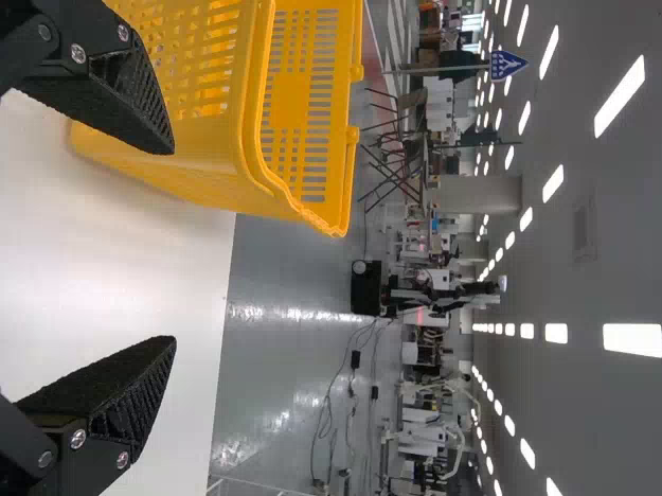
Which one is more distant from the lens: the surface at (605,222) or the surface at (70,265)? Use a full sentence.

Looking at the surface at (605,222) and the surface at (70,265), the one further back is the surface at (605,222).

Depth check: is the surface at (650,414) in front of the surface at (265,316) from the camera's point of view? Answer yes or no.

No.

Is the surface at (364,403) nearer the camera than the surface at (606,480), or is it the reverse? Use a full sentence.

Comparing the surface at (364,403) with the surface at (606,480), the nearer to the camera is the surface at (606,480).

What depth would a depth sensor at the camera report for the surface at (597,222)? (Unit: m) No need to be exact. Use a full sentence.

The surface at (597,222) has a depth from the camera of 4.7 m.

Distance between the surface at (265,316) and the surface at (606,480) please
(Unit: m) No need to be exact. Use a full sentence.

Taking depth into account, the surface at (265,316) and the surface at (606,480) are 4.3 m apart.

